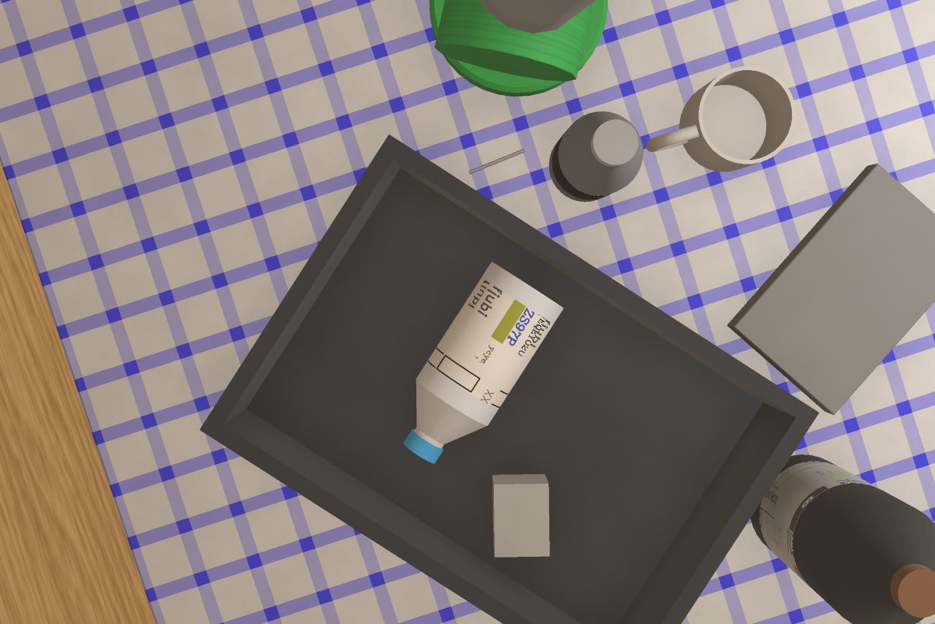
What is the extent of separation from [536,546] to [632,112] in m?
0.36

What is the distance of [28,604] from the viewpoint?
204.6cm

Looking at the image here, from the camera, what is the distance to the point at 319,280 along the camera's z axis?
110.9 centimetres

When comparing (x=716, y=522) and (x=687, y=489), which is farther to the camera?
(x=687, y=489)

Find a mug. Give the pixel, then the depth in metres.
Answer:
[734,120], 1.185 metres

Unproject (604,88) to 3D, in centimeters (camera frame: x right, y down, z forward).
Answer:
(11.2, -18.3, 118.7)

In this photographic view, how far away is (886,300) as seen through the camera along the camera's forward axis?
1163mm

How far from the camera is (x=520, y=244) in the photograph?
116.3 cm

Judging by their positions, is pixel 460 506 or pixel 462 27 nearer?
pixel 462 27

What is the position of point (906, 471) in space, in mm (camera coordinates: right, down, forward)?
(363, 132, 1200)

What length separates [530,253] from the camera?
1.19m

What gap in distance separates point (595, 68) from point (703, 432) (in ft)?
1.02

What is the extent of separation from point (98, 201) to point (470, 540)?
41.3 centimetres

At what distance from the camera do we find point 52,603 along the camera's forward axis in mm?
2046

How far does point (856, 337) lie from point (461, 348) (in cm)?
31.9

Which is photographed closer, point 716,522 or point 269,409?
point 716,522

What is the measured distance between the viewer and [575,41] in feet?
3.47

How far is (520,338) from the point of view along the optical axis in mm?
1127
